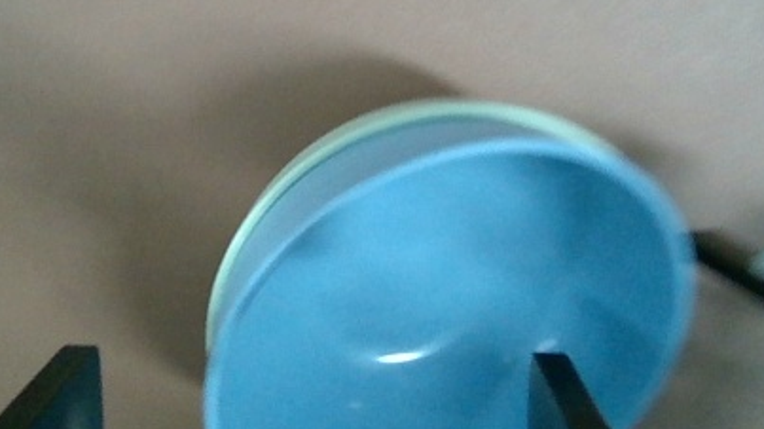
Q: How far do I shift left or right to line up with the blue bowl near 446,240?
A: 0.038 m to the right
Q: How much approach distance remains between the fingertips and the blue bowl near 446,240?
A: 0.082 m
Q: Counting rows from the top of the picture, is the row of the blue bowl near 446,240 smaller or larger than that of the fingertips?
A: Smaller
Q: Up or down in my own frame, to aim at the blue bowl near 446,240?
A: Up
